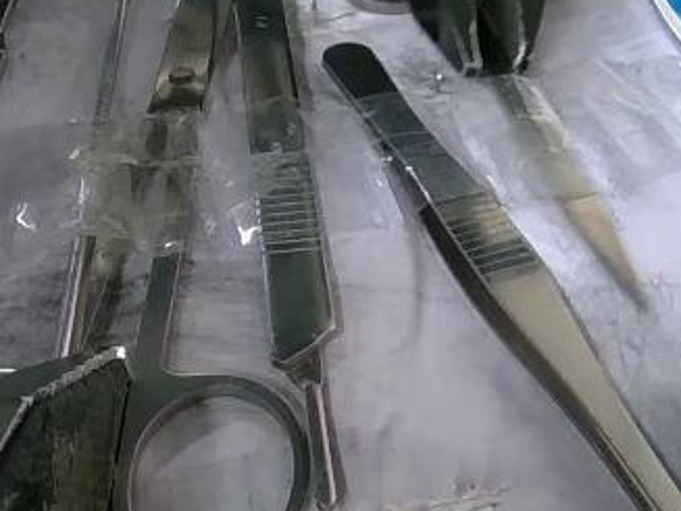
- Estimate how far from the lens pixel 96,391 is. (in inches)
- 3.6 inches.
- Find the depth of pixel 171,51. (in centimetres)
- 15.4 centimetres.
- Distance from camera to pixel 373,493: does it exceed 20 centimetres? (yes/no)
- No.
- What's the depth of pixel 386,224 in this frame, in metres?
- 0.122 metres.
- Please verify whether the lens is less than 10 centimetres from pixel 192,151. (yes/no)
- No.
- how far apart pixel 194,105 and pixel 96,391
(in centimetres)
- 6.5 centimetres.
